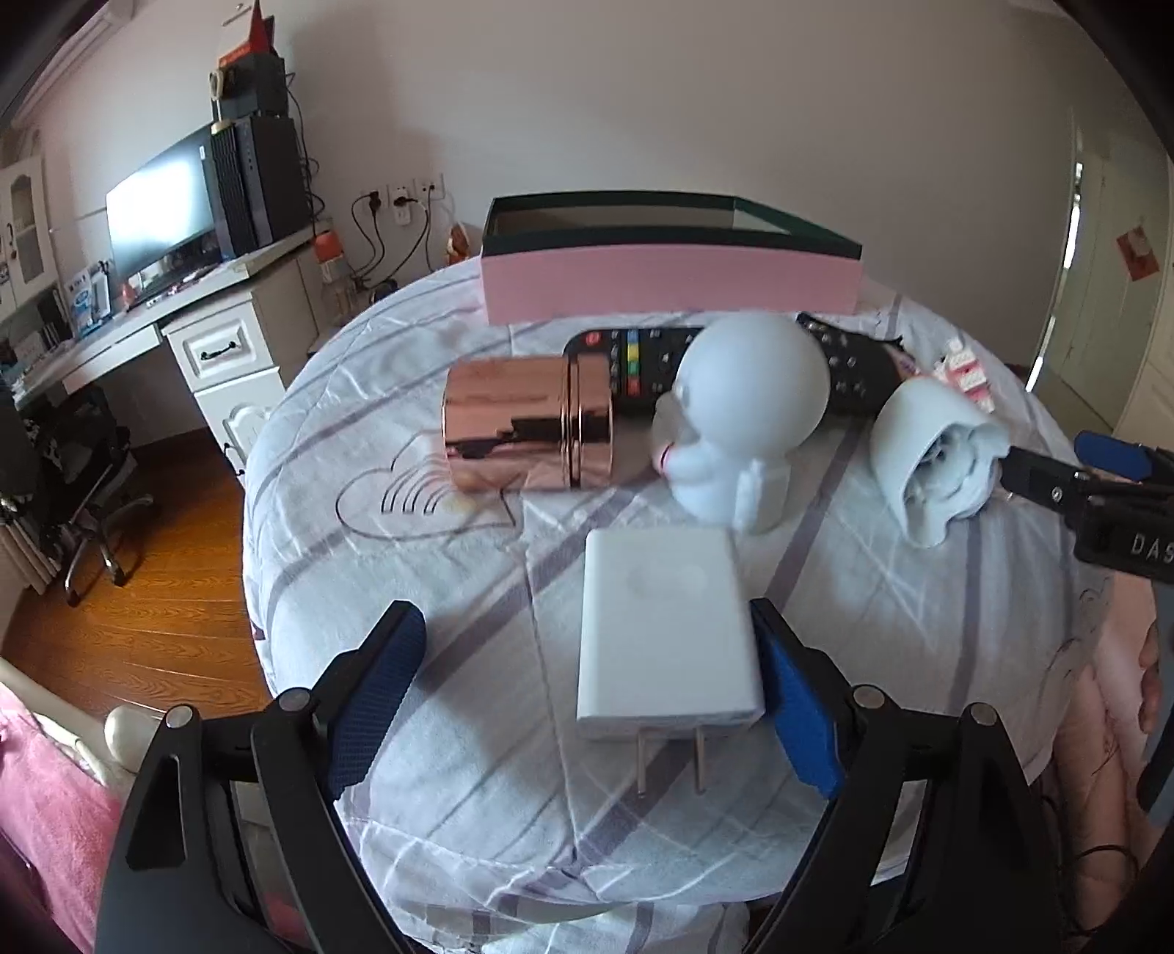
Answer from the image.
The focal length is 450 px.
Q: Suppose a haze effect is added that grows stronger toward the bottom of the picture; which of the white charger seen at (666, 647) or the black remote seen at (642, 356) looks hazier?
A: The white charger.
Q: Ranking the objects by how close they appear to the image's bottom edge, closest first, does the white charger seen at (666, 647) rank above the black remote seen at (642, 356)?
A: Yes.
